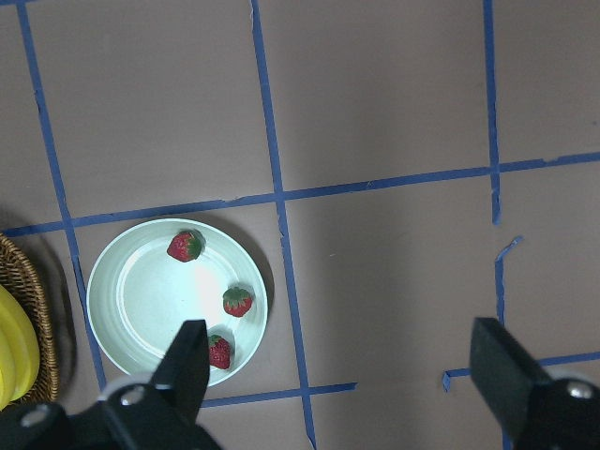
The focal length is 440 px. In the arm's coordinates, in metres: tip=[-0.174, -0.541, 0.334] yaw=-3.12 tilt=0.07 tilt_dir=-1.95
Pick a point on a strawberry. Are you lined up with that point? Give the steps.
Strawberry: pixel (236, 297)
Going straight down, the gripper lands at: (317, 214)
Error right in the picture ~ -0.088 m
Error up in the picture ~ -0.083 m
Picture right, in the arm's axes = (cos(yaw), sin(yaw)) = (cos(-3.12), sin(-3.12)) = (-1.000, -0.022)
Picture up, in the arm's axes = (-sin(yaw), cos(yaw)) = (0.022, -1.000)
Move = error right * picture right + error up * picture up = -0.088 * (-1.000, -0.022) + (-0.083) * (0.022, -1.000) = (0.086, 0.085) m
Target = tip + move = (-0.174, -0.541) + (0.086, 0.085) = (-0.088, -0.456) m
Length of the move = sqrt(0.086**2 + 0.085**2) = 0.121 m
Lined up (within 0.02 m)? 0.121 >= 0.02, so no
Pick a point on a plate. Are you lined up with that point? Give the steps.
Plate: pixel (142, 291)
Going straight down, the gripper lands at: (317, 214)
Error right in the picture ~ -0.198 m
Error up in the picture ~ -0.082 m
Picture right, in the arm's axes = (cos(yaw), sin(yaw)) = (cos(-3.12), sin(-3.12)) = (-1.000, -0.022)
Picture up, in the arm's axes = (-sin(yaw), cos(yaw)) = (0.022, -1.000)
Move = error right * picture right + error up * picture up = -0.198 * (-1.000, -0.022) + (-0.082) * (0.022, -1.000) = (0.196, 0.086) m
Target = tip + move = (-0.174, -0.541) + (0.196, 0.086) = (0.022, -0.455) m
Length of the move = sqrt(0.196**2 + 0.086**2) = 0.214 m
Lined up (within 0.02 m)? 0.214 >= 0.02, so no
